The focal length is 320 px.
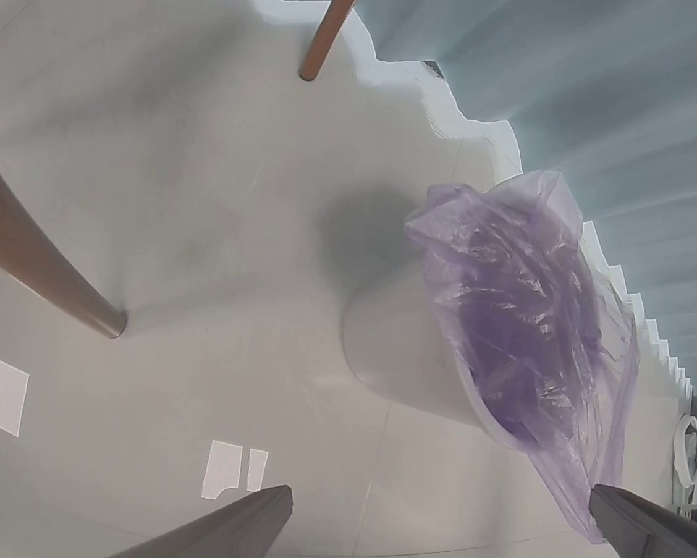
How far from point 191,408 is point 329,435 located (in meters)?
0.168

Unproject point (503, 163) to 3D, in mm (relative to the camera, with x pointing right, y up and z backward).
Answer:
(333, 274, -659)

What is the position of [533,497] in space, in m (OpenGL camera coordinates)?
(0.366, -0.451, -0.484)

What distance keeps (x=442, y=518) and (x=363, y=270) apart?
1.340ft

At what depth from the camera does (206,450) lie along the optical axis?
0.323 m

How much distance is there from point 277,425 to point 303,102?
455mm

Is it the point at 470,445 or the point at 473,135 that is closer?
the point at 470,445

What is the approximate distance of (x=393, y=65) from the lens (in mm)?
579

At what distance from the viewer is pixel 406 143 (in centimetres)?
54.8

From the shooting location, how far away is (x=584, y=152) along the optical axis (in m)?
0.484

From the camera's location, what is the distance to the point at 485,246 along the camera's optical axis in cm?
18.8

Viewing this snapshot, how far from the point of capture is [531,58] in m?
0.408

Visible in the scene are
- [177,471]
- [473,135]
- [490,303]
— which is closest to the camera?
[490,303]

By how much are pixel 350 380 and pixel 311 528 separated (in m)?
0.200

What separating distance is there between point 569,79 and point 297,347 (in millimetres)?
640

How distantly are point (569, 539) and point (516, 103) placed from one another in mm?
1028

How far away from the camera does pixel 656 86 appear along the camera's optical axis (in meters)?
0.337

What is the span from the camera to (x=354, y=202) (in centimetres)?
47.7

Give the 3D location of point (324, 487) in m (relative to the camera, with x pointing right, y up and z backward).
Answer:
(-0.043, -0.259, -0.357)

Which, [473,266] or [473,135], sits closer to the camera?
[473,266]

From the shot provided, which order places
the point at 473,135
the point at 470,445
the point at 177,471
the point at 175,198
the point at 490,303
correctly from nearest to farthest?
the point at 490,303 < the point at 177,471 < the point at 175,198 < the point at 470,445 < the point at 473,135

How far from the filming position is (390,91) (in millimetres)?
560

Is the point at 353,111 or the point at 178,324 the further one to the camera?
the point at 353,111
